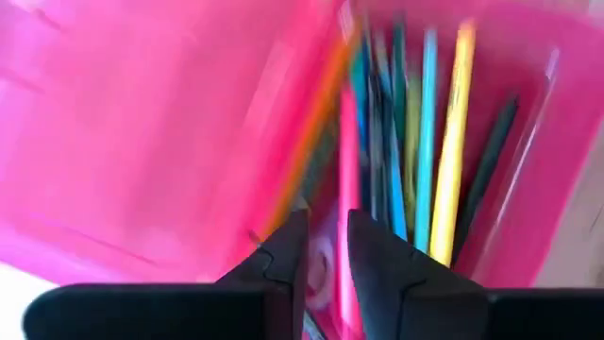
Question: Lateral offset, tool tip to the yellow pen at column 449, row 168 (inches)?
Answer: About 2.6 in right, I think.

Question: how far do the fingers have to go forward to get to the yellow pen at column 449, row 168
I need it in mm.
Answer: About 54 mm along the axis.

